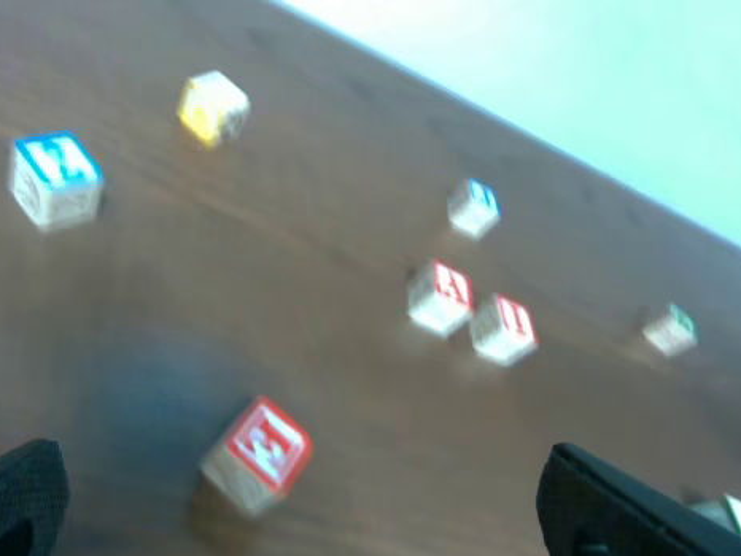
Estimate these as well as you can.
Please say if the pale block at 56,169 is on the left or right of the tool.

left

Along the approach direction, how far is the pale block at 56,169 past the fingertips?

around 6.5 inches

